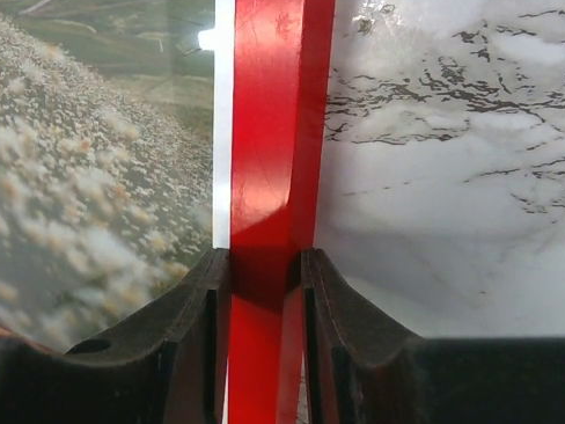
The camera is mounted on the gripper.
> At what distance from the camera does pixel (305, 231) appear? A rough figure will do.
about 14 cm
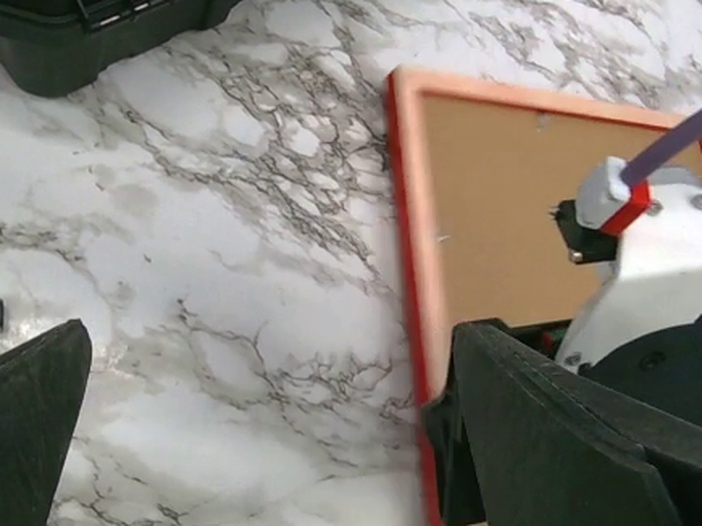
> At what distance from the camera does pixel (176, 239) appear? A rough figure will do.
about 39 cm
